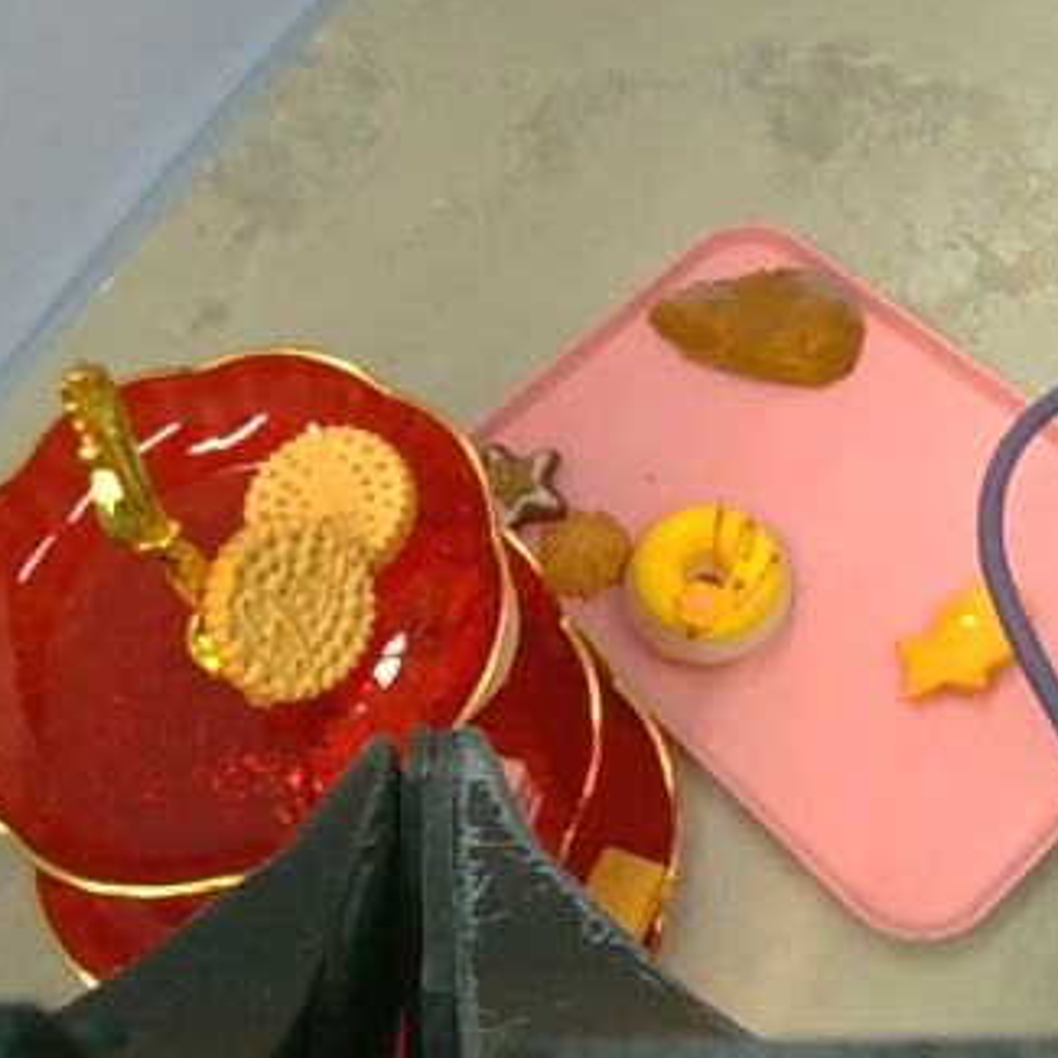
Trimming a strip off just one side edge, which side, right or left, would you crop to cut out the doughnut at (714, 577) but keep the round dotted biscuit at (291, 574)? Right
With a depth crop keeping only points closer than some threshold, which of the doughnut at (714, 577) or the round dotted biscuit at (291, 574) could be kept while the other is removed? The round dotted biscuit
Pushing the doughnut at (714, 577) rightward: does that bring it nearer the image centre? No
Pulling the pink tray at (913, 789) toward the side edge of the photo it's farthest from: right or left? Left
